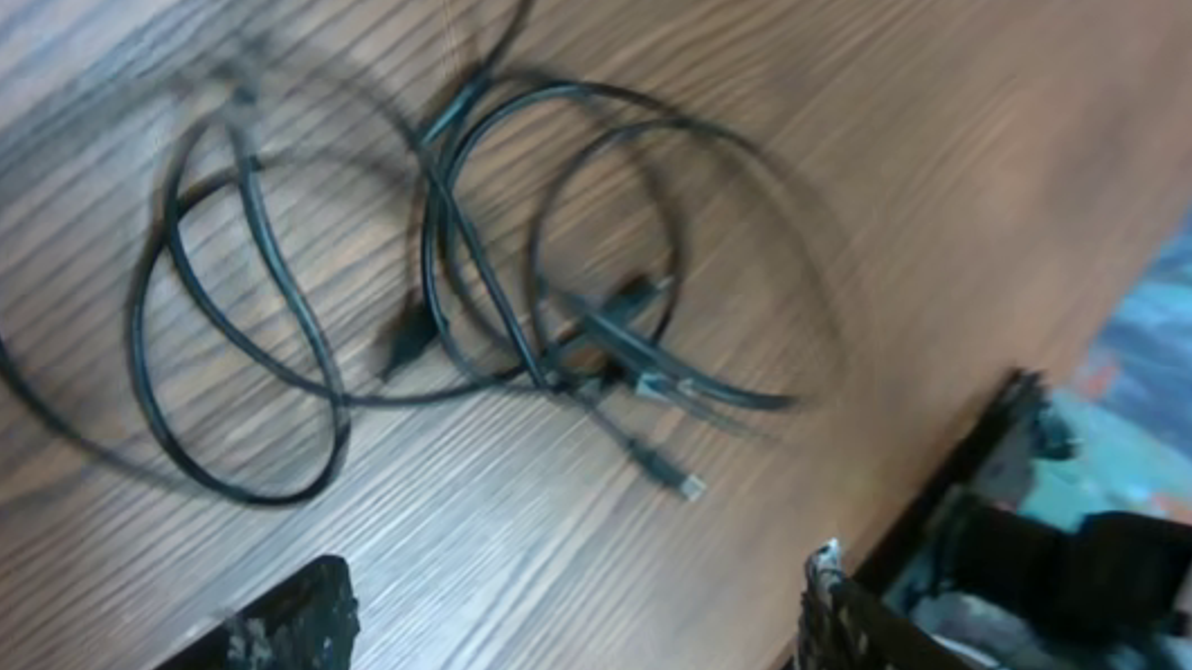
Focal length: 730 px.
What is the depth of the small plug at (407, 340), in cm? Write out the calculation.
True span ≈ 3.2 cm
Edge pixels: (380, 375), (429, 313)
Span in the image = √((429 - 380)² + (375 - 313)²) = 79 px
Depth = focal length × true span / span in the image = 730 × 3.2 / 79 = 29.6 cm
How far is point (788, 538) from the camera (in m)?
0.443
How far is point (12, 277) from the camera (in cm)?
22.5
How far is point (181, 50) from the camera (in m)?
0.240
